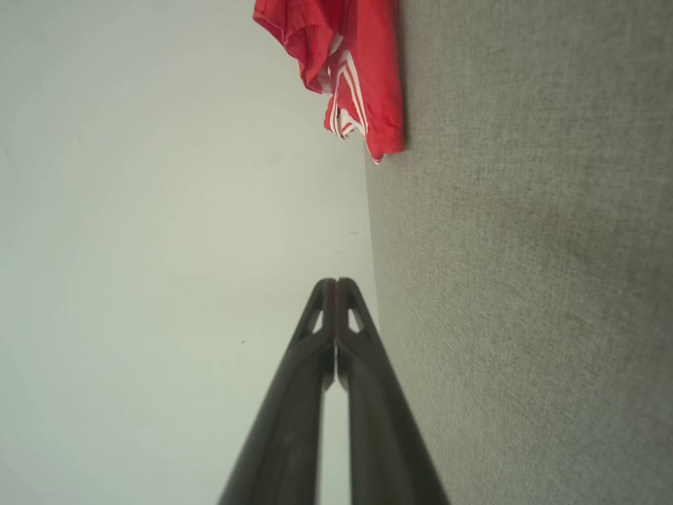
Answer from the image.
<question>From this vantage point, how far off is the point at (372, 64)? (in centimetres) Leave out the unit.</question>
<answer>19.3</answer>
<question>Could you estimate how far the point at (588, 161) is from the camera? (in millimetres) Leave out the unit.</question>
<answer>91</answer>
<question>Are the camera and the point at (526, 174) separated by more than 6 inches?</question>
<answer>No</answer>
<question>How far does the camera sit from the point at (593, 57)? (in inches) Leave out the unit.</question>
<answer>3.4</answer>
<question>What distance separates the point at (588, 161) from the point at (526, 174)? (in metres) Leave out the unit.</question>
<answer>0.024</answer>
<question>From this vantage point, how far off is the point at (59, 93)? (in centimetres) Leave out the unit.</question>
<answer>42.6</answer>
